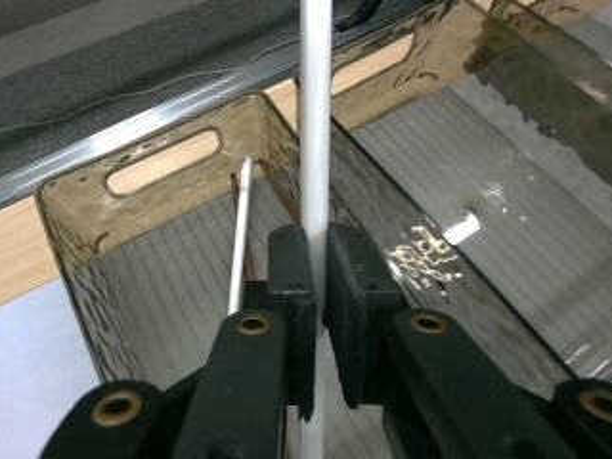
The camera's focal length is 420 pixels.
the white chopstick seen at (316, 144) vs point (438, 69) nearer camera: The white chopstick seen at (316, 144)
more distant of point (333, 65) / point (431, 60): Point (431, 60)
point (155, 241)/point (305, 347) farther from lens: Point (155, 241)
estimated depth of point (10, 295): 30.1 cm
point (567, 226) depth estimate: 31.6 cm
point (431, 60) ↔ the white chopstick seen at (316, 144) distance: 32.3 cm
